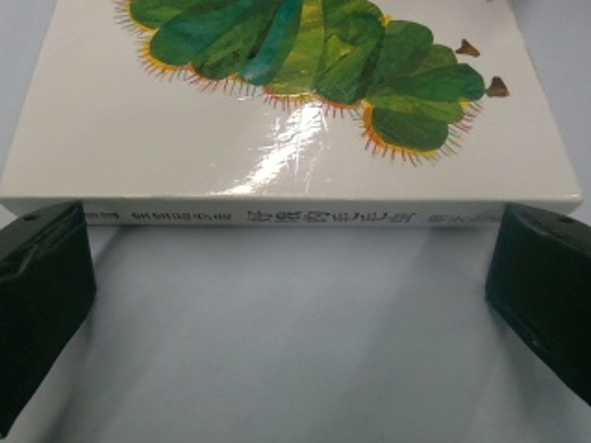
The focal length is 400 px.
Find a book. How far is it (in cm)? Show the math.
Location: (386, 128)
Edges: (23, 113), (549, 113)
Span in the image = 549 - 23 = 526 px
Real span ~ 12.1 cm
Depth = focal length * real span / span in the image = 400 * 12.1 / 526 = 9.2 cm
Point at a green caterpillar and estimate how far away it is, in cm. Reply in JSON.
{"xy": [317, 50], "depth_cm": 10.4}
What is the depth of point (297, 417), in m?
0.085
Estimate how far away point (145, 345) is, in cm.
9.1
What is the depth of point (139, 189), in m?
0.084
